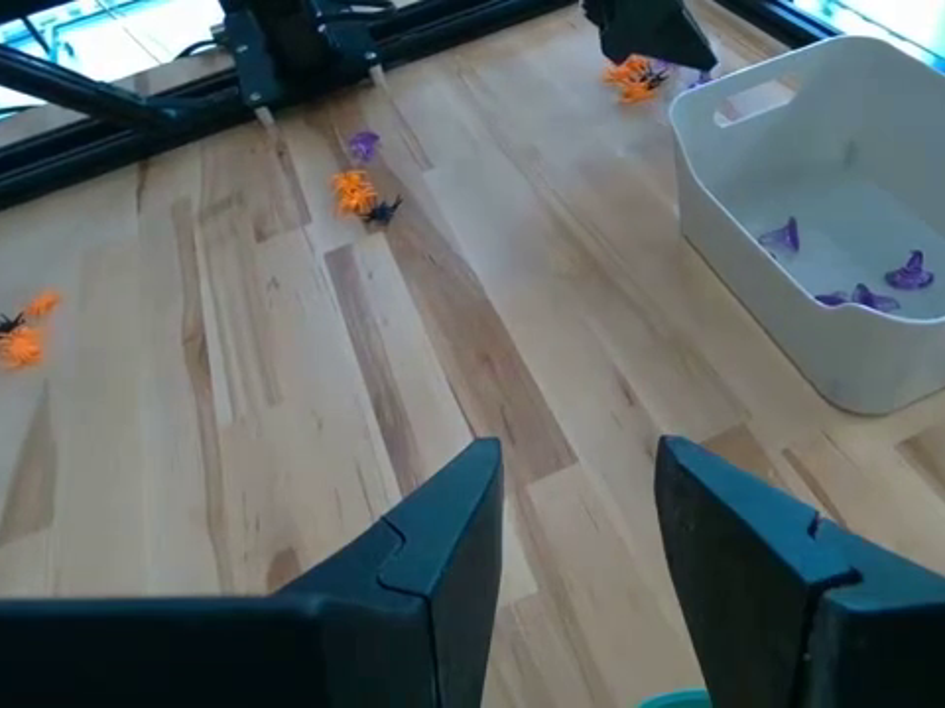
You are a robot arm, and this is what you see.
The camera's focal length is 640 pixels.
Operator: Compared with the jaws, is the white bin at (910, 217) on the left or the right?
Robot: right
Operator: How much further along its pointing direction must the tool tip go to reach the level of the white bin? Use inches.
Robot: 11.3
